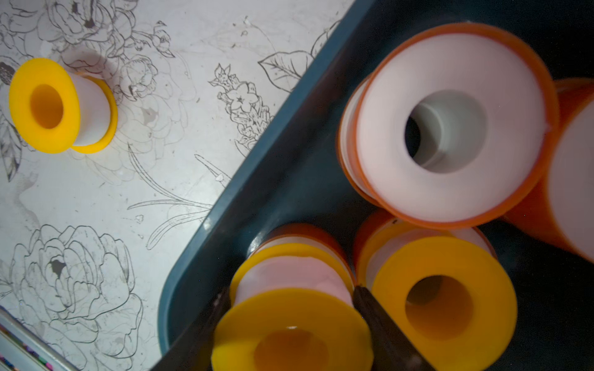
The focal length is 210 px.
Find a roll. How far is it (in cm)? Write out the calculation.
Pixel: (462, 79)
Edges: (381, 62), (525, 195)
Apparent size = √((525 - 381)² + (195 - 62)²) = 196 px
True size ≈ 7.2 cm
Depth = focal length × true size / apparent size = 210 × 7.2 / 196 = 7.7 cm
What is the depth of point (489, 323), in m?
0.09
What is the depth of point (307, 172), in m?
0.14
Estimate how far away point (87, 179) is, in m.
0.17
